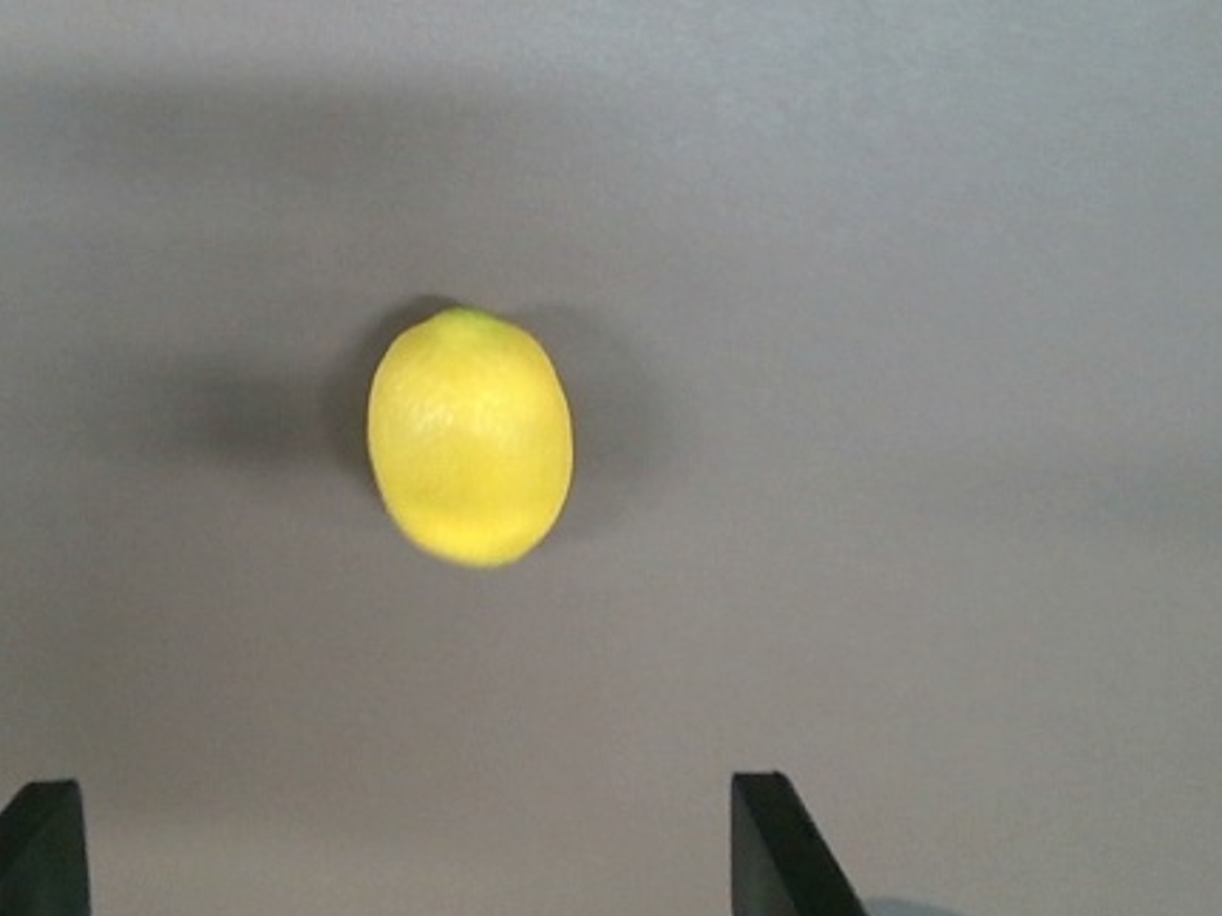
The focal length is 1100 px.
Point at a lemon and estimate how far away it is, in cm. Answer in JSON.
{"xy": [466, 398], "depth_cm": 31.5}
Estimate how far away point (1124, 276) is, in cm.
33.6
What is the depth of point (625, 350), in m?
0.349
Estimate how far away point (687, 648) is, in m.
0.375
